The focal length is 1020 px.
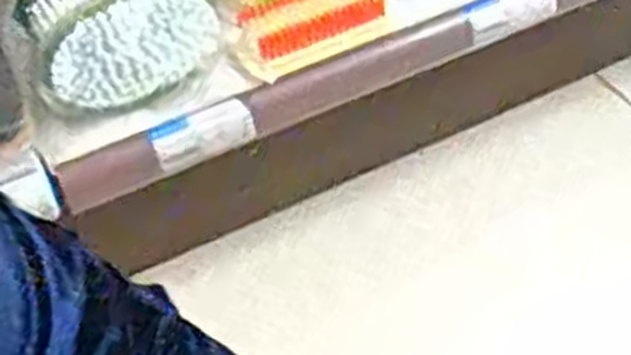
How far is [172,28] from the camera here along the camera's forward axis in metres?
0.794

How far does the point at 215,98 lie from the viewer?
814 millimetres

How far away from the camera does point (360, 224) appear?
0.943 m

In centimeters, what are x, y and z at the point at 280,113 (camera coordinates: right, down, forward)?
(-2.7, -5.2, 83.1)

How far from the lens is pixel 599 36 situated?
3.290ft

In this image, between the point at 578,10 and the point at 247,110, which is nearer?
the point at 247,110

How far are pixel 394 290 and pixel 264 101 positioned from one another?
21.1cm

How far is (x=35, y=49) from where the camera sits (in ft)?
2.706

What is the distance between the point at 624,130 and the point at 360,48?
1.041ft

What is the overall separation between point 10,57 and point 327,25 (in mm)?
249

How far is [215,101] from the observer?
81.2cm

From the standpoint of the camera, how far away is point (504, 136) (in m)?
1.031

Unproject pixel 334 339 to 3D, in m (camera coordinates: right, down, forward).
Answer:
(0.017, 0.144, 0.909)

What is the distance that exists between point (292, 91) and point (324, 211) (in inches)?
6.62

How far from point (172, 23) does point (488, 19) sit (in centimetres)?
27.7

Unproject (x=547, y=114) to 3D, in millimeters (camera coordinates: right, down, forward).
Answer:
(238, -64, 1029)

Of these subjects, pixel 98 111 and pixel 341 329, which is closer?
pixel 98 111

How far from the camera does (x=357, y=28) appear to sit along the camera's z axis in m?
0.846

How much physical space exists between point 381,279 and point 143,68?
11.02 inches

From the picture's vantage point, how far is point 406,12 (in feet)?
2.873
